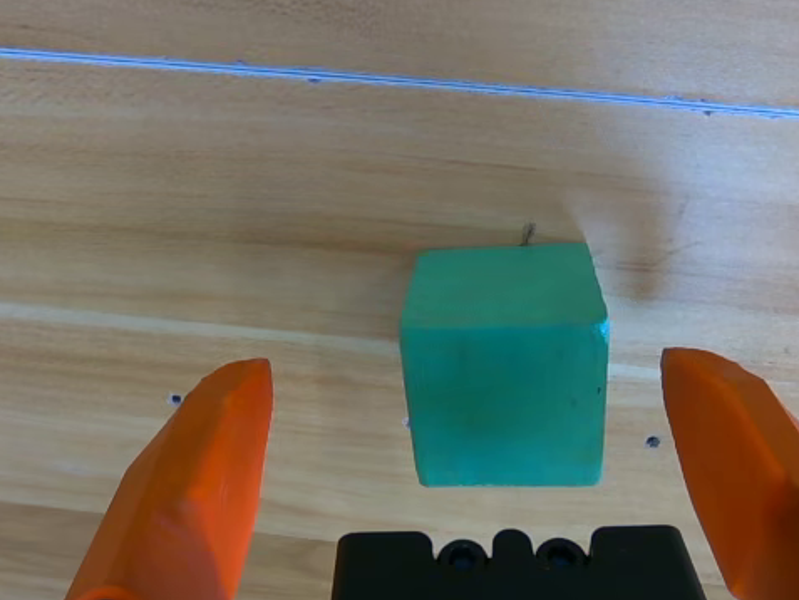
Can you tell whether the green cube is broader than 2 centimeters? Answer yes or no.

Yes.

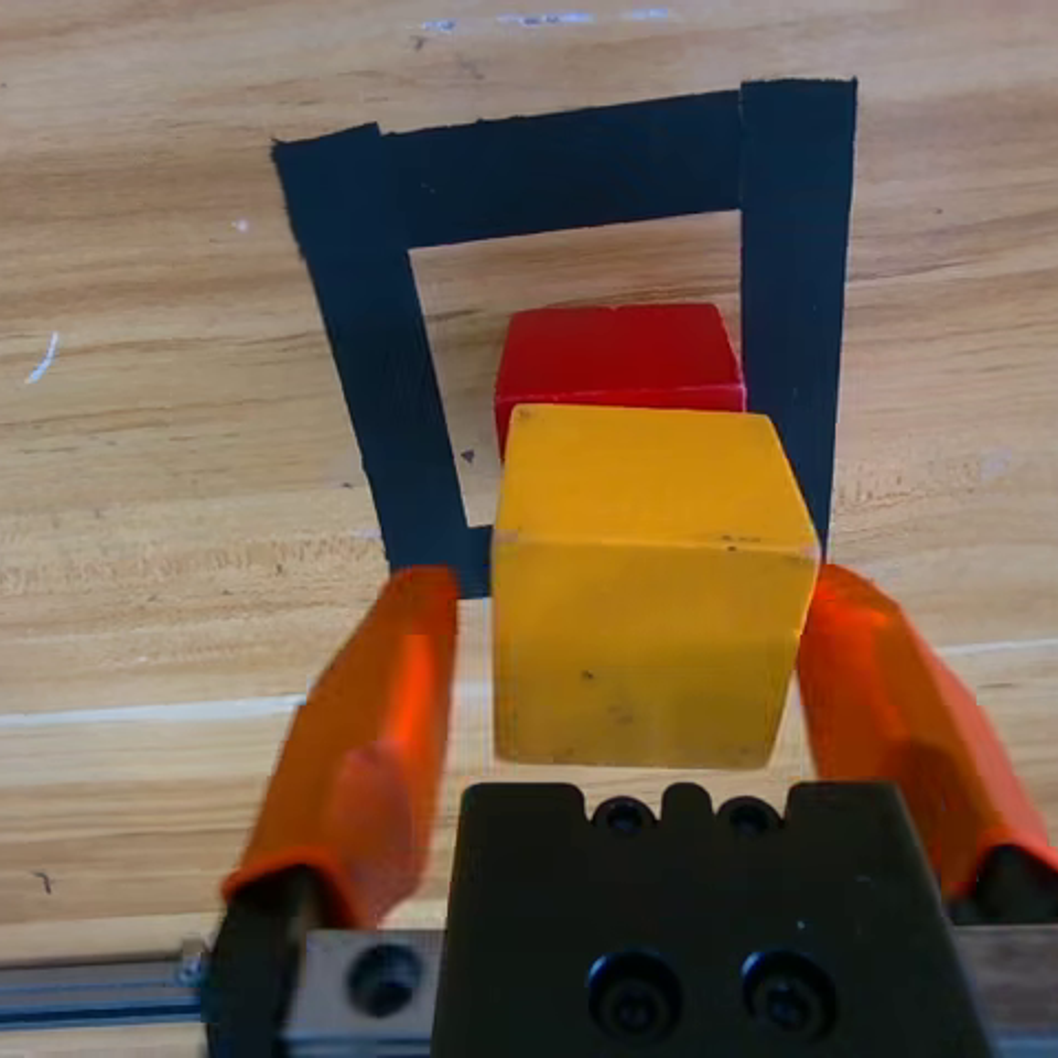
Can you tell whether the yellow cube seen at column 644, row 598 is broader than 2 centimeters? Answer yes or no.

Yes.

